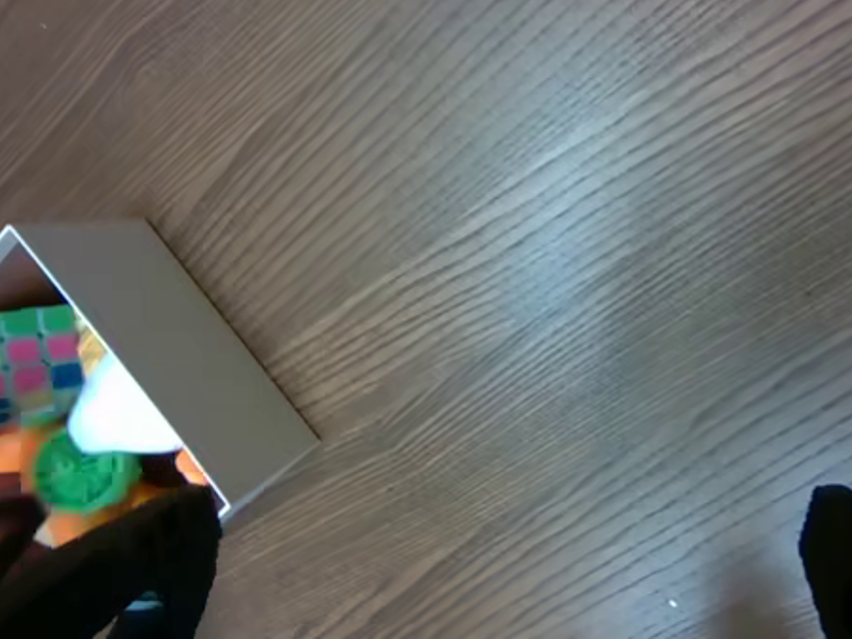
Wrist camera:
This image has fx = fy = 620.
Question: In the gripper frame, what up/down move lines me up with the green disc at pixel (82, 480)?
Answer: down 18.4 centimeters

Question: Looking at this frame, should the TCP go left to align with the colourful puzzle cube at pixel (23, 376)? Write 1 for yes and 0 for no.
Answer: 1

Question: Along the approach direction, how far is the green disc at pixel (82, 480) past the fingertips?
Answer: approx. 21.5 centimeters

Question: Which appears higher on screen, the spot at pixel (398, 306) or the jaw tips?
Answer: the spot at pixel (398, 306)

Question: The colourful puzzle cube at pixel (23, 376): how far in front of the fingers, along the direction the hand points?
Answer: approx. 23.9 centimeters

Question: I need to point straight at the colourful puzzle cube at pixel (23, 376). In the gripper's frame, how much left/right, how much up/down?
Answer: left 28.9 centimeters and down 12.5 centimeters

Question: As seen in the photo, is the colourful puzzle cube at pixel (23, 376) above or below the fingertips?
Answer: above

